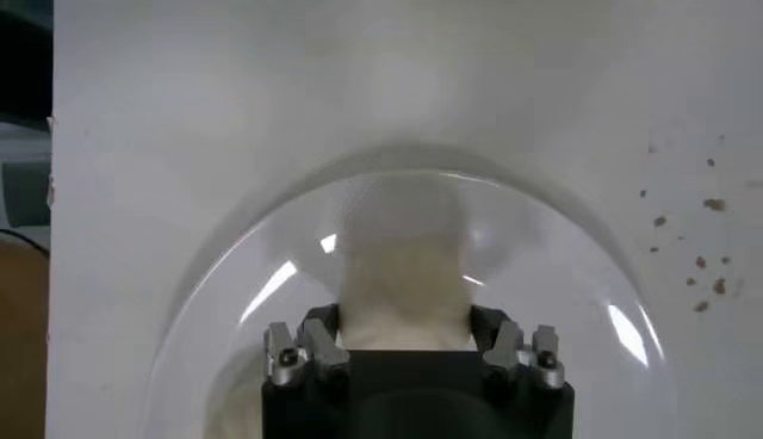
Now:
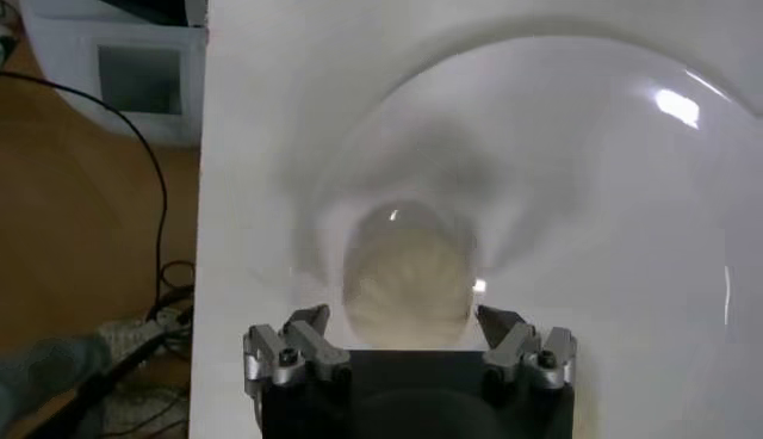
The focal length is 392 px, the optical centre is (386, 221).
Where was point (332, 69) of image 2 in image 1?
[183, 214]
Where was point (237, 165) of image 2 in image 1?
[91, 320]
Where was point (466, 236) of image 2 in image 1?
hidden
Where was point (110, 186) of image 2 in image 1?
[24, 301]
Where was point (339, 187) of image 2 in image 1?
[193, 337]
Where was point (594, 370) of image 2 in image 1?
out of view
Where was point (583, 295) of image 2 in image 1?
hidden
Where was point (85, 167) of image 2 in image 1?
out of view
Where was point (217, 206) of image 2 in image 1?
[70, 368]
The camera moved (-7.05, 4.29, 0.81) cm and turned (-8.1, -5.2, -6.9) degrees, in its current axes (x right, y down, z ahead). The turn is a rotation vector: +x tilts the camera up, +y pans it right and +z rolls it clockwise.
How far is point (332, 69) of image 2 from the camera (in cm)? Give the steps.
In image 1: (183, 214)
Lens distortion: small
Without the rotation = (183, 214) rotated by (8.1, 5.2, 6.9) degrees = (229, 138)
Disparity in x = 229 - 332 = -103 px
Pixels from centre = 229 - 386 = -157 px
Depth = (focal length * move right - pixels from centre * move ahead) / disparity = (392 * (-7.05) - (-157) * 0.81) / (-103) = (-2763.6 - (-127.17)) / (-103) = -2636.43 / (-103) = 25.6 cm
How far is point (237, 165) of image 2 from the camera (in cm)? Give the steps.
In image 1: (91, 320)
Lens distortion: small
Without the rotation = (91, 320) rotated by (8.1, 5.2, 6.9) degrees = (142, 228)
Disparity in x = 142 - 237 = -95 px
Pixels from centre = 142 - 386 = -244 px
Depth = (focal length * move right - pixels from centre * move ahead) / disparity = (392 * (-7.05) - (-244) * 0.81) / (-95) = (-2763.6 - (-197.64)) / (-95) = -2565.96 / (-95) = 27.0 cm
